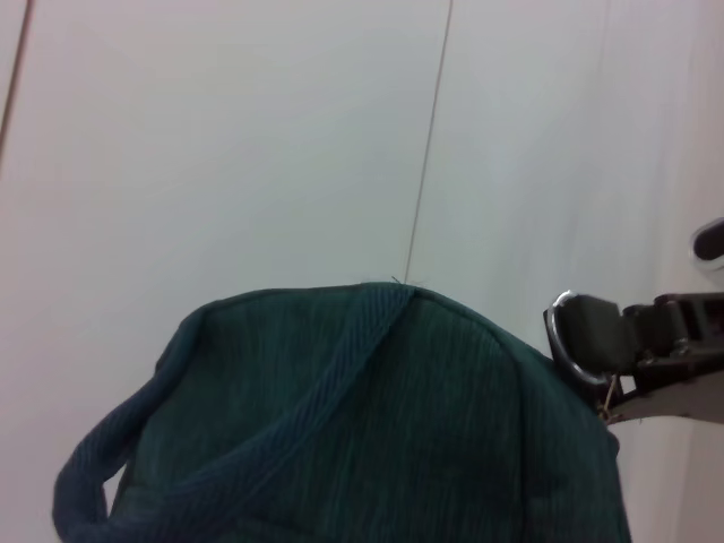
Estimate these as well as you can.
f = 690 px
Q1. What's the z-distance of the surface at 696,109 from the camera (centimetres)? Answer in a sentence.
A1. Its depth is about 113.7 cm.

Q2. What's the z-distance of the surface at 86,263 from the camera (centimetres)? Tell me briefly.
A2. About 40.8 cm from the camera.

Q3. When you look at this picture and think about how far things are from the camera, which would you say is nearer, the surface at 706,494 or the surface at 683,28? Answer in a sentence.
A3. The surface at 683,28 is closest.

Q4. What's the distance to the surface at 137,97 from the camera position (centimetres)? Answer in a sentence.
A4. The camera is 41.6 cm from the surface at 137,97.

